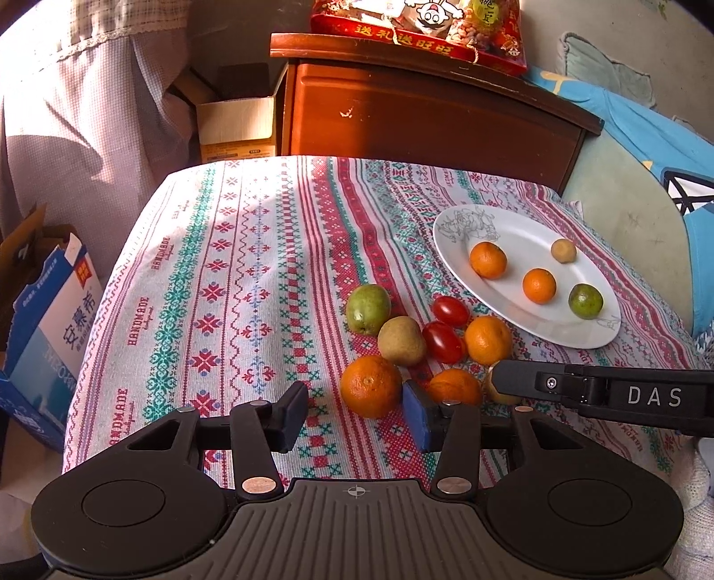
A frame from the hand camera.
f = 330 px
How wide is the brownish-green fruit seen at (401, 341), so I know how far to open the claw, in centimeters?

2.6 cm.

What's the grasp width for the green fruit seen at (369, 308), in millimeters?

28 mm.

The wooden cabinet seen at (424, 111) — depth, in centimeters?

35.7 cm.

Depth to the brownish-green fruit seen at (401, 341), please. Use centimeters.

18.2 cm.

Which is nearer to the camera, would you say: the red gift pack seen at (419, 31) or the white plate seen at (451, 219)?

The white plate.

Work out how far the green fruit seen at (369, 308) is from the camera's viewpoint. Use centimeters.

19.5 cm.

